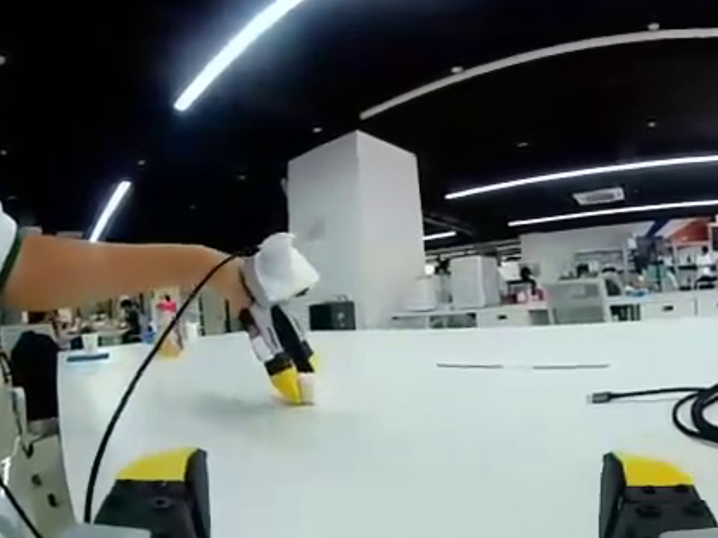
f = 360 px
Prompt: From the camera, how far is the spot at (380, 226)?
a) 3.6 m
b) 2.1 m
c) 6.3 m
Response: a

Prompt: How far is the spot at (389, 150) to the spot at (330, 240)?
a) 0.6 m
b) 0.1 m
c) 1.2 m
d) 0.3 m
Response: c

Prompt: The spot at (330, 240) closer than 2 m to the lens?
a) No
b) Yes
Response: a

Prompt: Check if the spot at (216, 430) is closer to camera than the spot at (627, 466).
a) No
b) Yes
Response: a

